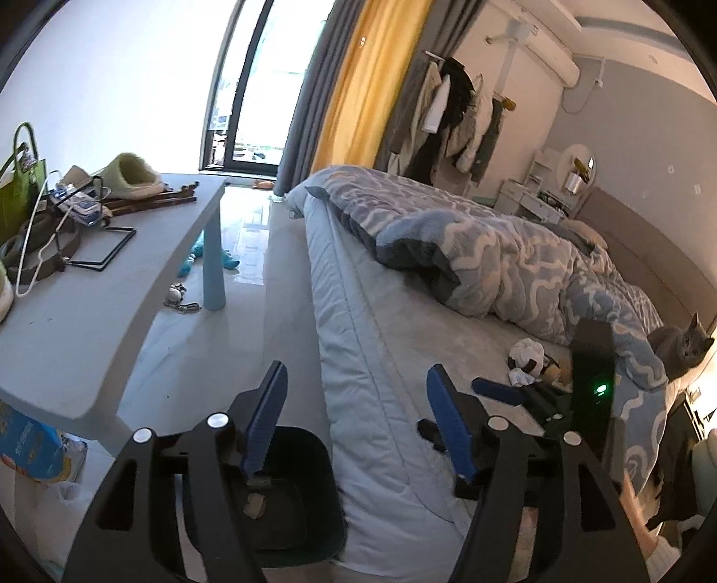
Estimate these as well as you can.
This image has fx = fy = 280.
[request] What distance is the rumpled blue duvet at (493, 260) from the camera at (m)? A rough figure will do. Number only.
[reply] 0.4
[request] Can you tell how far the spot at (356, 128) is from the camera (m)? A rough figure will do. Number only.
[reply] 1.6
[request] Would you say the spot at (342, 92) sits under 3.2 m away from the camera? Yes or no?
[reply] Yes
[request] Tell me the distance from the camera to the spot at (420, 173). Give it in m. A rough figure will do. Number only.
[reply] 1.8
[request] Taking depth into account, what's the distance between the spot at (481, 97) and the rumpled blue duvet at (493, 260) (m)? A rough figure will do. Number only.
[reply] 1.9
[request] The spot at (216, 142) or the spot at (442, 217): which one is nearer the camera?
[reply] spot at (442, 217)
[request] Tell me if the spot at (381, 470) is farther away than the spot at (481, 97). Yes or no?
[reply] No
